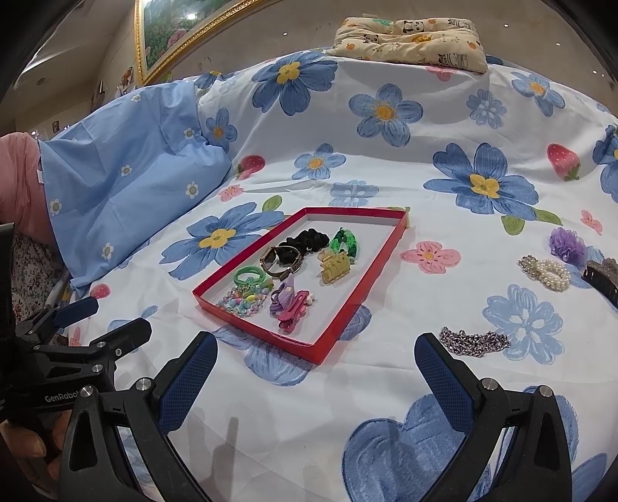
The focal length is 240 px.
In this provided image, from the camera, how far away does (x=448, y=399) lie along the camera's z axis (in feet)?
0.231

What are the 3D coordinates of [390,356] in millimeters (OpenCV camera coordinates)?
(65, 78, 185)

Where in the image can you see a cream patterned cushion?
(413, 39)

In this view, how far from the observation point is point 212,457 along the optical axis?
118 mm

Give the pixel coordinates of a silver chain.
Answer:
(474, 341)

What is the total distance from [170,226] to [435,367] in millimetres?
686

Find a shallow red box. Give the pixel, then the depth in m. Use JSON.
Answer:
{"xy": [333, 332], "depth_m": 0.210}

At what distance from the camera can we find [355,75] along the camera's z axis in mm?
457

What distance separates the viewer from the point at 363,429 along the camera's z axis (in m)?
0.132

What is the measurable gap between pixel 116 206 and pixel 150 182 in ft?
0.434

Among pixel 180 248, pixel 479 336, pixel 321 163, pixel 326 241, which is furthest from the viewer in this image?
pixel 321 163

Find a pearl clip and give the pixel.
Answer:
(546, 271)

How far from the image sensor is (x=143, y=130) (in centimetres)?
61.0

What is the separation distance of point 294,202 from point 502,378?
1.688ft

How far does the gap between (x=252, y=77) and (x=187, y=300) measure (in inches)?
27.18

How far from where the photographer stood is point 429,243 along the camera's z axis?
322mm

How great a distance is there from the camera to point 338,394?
16.5 centimetres

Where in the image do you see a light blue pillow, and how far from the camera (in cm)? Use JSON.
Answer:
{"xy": [131, 185], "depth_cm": 55.3}

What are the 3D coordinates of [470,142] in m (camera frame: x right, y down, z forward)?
(0.380, -0.296, 0.429)

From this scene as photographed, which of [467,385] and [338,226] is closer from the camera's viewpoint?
[467,385]

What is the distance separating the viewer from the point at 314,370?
0.193 meters

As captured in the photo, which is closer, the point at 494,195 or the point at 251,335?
the point at 251,335
